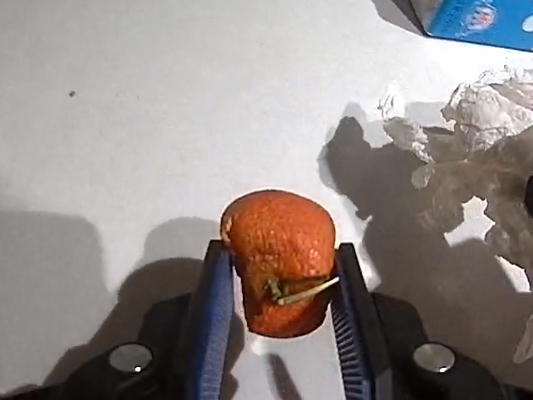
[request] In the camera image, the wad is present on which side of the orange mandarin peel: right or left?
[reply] right
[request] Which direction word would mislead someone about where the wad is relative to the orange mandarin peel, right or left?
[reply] left
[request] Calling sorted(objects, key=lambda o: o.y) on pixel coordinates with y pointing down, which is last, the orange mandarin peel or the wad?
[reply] the orange mandarin peel
